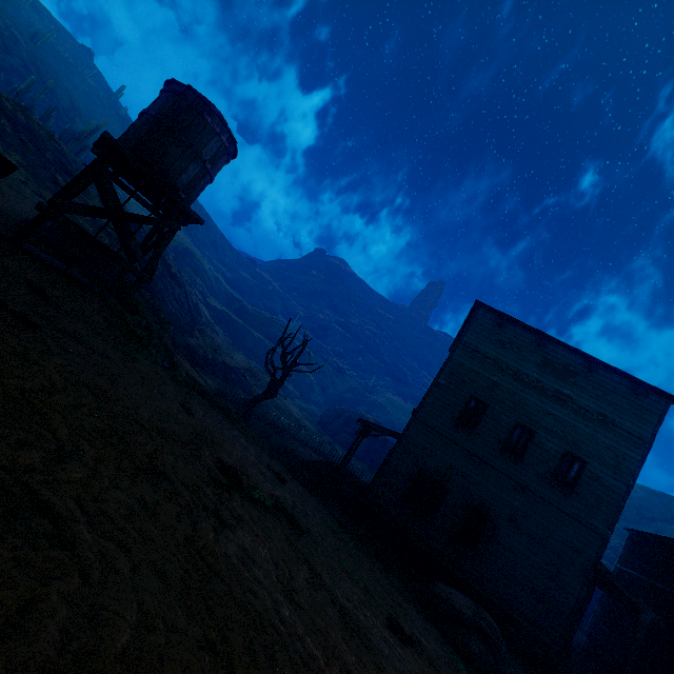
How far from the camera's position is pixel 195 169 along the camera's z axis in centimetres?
1005

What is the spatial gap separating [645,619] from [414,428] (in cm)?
953

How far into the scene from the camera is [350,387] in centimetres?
7888

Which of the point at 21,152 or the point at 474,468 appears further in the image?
the point at 21,152

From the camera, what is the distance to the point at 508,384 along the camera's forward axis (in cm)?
1448

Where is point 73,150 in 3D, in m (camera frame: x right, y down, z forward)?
(-23.62, -16.74, 30.17)

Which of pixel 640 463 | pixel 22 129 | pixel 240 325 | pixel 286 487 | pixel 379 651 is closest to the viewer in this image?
pixel 379 651

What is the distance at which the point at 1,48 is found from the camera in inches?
1467

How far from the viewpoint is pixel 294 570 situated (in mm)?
4500

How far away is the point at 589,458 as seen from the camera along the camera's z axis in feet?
43.2

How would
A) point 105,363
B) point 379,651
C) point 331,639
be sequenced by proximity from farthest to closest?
point 105,363 > point 379,651 > point 331,639

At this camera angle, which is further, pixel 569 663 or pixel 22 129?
pixel 22 129

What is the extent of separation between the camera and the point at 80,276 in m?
10.7

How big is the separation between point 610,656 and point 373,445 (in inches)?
1060

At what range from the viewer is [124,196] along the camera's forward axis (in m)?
49.5

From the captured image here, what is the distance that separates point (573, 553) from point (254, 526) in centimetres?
1352

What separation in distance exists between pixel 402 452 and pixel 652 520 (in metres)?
60.7

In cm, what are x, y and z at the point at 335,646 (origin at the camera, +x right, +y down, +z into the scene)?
(-2, 320, 349)

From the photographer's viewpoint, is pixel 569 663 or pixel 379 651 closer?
pixel 379 651

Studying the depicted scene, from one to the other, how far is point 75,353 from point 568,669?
17.3 meters

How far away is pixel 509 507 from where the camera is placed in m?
13.1

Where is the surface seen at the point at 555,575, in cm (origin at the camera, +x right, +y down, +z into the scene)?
(791, 864, 1220)

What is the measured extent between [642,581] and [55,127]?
66.4 metres
